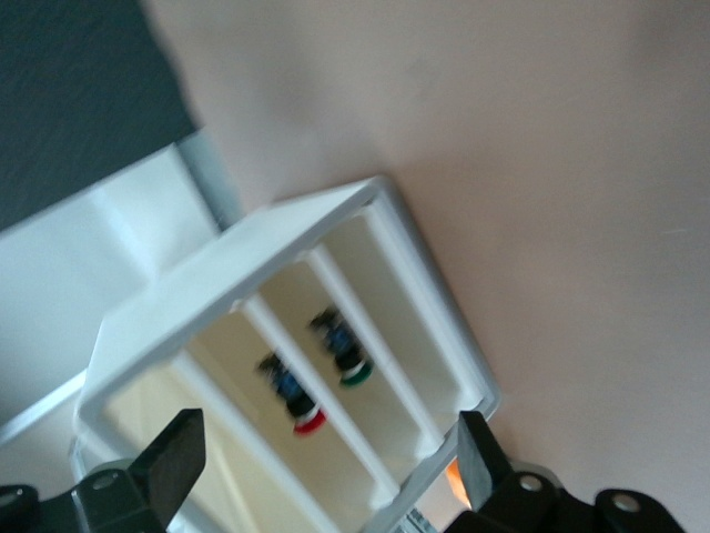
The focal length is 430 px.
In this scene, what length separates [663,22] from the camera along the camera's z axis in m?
0.171

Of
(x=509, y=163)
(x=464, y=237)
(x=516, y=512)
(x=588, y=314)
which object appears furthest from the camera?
(x=464, y=237)

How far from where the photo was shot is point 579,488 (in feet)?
1.488

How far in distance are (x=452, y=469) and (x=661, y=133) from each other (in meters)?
0.496

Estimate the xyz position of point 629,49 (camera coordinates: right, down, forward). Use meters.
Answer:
(0.118, -0.096, 0.185)

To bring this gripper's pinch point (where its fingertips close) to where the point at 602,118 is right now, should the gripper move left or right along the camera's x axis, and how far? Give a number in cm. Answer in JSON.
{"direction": "right", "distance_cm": 13.1}

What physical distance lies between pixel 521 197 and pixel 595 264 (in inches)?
2.44

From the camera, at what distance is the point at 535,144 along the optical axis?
0.249 meters

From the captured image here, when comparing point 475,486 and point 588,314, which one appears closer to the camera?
point 475,486

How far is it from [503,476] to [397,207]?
0.296 meters

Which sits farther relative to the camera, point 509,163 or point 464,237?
point 464,237

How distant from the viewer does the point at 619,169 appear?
21.9 centimetres

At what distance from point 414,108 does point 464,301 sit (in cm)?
19.0

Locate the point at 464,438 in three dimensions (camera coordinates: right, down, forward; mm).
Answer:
(35, 55, 142)

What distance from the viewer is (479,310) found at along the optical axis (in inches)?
15.72

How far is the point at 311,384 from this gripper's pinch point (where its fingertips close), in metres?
0.205

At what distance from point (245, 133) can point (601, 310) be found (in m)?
0.477

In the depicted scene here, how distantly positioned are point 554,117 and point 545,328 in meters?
0.176

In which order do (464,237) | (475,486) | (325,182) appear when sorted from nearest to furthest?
(475,486), (464,237), (325,182)

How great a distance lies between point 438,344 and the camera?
17.81 inches

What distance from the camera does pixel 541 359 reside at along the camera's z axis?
1.216 ft

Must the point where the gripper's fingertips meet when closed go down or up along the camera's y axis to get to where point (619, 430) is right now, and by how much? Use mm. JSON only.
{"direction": "down", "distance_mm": 67}

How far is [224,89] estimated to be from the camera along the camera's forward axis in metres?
0.543

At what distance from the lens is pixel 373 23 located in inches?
11.36

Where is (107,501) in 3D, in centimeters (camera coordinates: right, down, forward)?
(-5.7, 5.2, 9.7)

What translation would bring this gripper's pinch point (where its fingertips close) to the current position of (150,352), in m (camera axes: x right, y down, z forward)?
(-0.131, -0.007, 0.127)

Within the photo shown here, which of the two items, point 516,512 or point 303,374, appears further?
point 303,374
